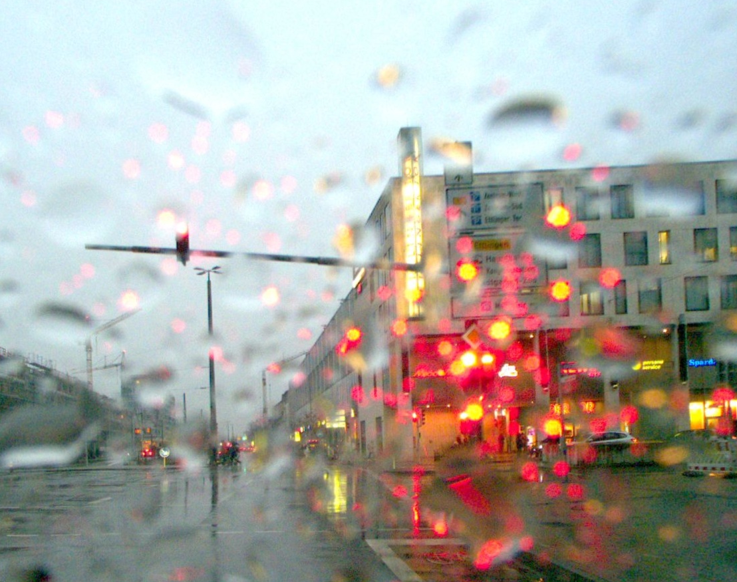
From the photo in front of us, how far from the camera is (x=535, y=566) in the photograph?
24.9ft

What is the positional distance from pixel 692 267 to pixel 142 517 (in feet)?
115

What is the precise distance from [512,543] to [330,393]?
168ft

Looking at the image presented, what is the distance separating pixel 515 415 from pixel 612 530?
53.4 metres

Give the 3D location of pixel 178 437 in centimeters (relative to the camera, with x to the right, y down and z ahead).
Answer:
(-1250, 928, 4028)

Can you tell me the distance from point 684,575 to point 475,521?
540cm

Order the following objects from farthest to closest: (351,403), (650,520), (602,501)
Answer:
(351,403), (602,501), (650,520)

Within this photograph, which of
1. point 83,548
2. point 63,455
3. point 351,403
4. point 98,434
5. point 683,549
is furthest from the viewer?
point 63,455

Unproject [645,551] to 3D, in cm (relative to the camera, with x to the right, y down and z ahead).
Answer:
(321, 303, 769)

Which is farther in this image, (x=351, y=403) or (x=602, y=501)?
(x=351, y=403)

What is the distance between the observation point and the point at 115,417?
39.2 m

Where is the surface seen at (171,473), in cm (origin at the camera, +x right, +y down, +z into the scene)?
(-1290, 1151, 3958)

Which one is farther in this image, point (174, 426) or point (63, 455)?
point (63, 455)

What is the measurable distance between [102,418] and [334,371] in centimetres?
2496

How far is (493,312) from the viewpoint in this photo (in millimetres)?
14335

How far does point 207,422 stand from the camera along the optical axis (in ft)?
134

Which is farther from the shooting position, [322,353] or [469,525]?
[322,353]

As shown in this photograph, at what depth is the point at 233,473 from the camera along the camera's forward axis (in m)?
44.6

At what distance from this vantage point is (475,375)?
49.2 m

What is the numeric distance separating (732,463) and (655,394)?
36.9 m

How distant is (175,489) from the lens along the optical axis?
39337mm

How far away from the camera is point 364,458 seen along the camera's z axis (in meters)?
58.3

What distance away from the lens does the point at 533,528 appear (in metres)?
10.3
